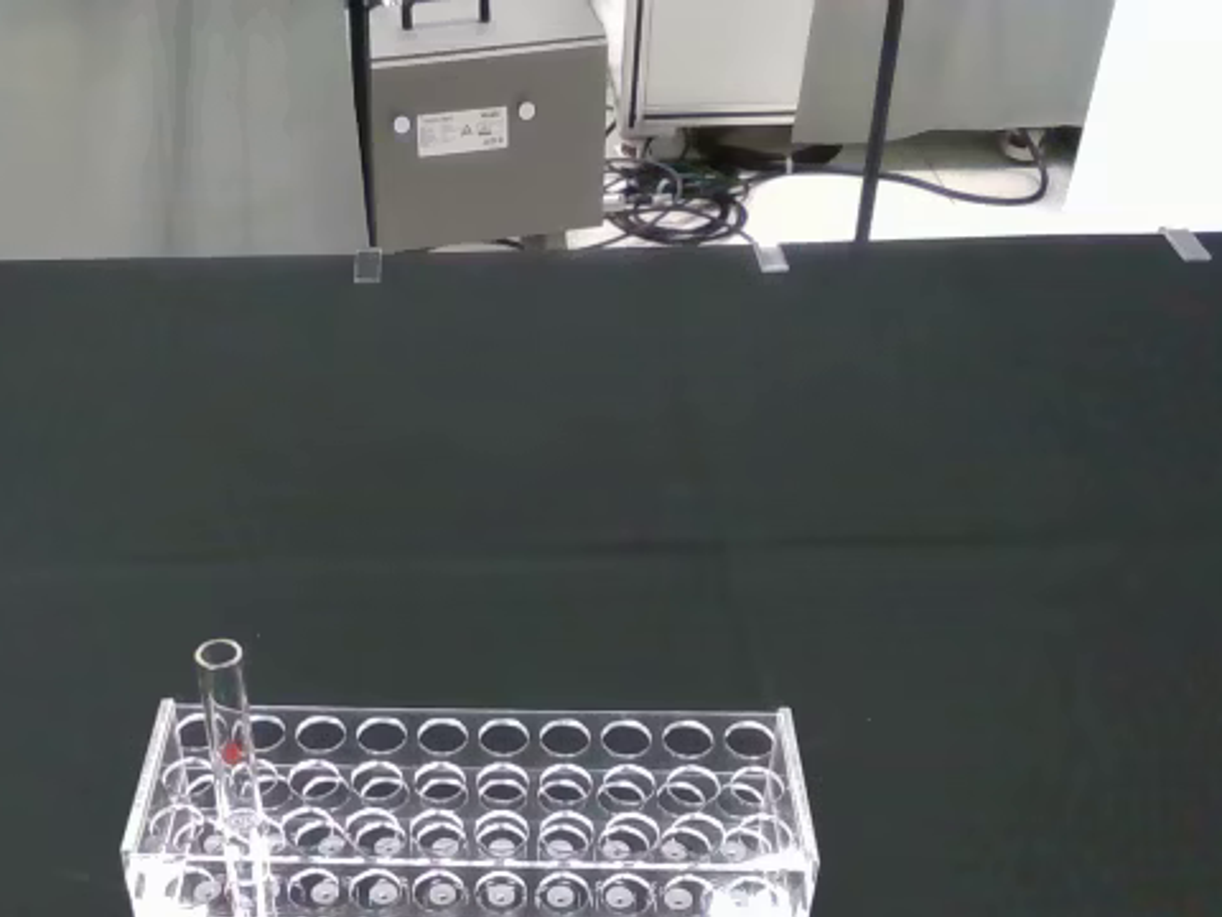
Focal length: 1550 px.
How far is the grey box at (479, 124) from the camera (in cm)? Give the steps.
Actual size ≈ 30.1 cm
Endpoints: (370, 124), (602, 124)
Apparent size = 602 - 370 = 232 px
Depth = focal length * actual size / apparent size = 1550 * 30.1 / 232 = 201.1 cm
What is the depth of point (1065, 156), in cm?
267.9
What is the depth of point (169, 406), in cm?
91.3
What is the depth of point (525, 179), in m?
2.04
